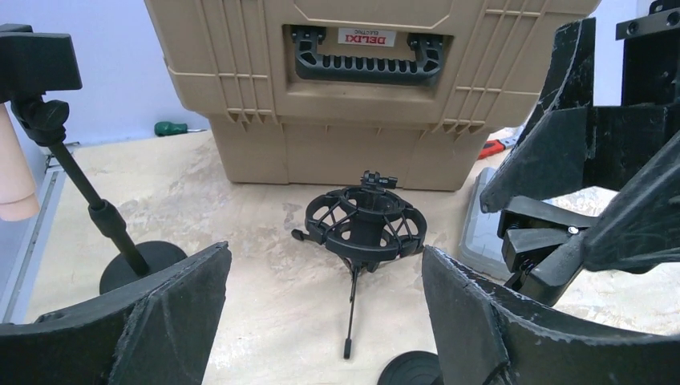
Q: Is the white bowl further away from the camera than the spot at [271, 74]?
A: No white bowl visible
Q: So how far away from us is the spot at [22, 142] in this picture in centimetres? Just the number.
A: 59.8
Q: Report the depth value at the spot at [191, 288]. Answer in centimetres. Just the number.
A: 10.7
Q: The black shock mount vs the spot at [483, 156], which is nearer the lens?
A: black shock mount
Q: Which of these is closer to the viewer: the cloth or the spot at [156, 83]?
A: Cloth not found
